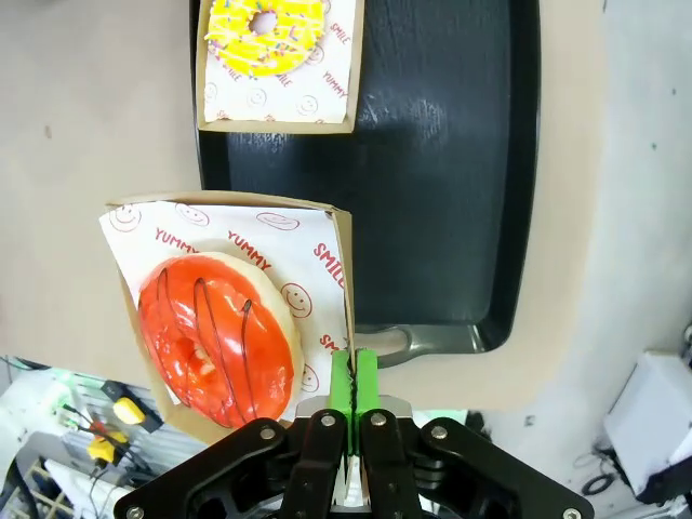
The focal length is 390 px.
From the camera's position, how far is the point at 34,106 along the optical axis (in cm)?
32.8

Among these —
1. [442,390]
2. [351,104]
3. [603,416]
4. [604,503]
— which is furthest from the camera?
[604,503]

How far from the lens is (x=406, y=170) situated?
0.330m

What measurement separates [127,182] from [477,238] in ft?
1.175

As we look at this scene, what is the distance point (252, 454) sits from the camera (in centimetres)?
8.7

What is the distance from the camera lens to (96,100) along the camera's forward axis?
32.5 centimetres

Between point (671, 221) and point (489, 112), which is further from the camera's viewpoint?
point (671, 221)

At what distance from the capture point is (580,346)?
1.428m

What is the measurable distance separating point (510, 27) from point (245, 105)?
0.237 metres

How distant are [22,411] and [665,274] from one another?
2145 mm

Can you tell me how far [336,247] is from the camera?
14.3cm

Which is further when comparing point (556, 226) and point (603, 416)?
point (603, 416)

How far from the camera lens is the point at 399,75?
297 mm

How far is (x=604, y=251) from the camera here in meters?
1.241

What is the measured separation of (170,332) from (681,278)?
186.2 cm

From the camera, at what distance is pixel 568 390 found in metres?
1.536

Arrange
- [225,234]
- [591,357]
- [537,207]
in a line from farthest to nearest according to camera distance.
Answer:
[591,357]
[537,207]
[225,234]

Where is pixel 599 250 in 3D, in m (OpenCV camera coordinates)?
(0.933, -0.070, 1.241)

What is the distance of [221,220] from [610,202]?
4.693ft

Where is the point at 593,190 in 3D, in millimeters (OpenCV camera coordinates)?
(238, -76, 322)

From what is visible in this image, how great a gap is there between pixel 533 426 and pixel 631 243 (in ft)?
3.197

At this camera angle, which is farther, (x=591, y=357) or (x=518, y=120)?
(x=591, y=357)

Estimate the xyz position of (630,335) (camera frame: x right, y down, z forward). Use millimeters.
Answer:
(1242, 291, 1382)
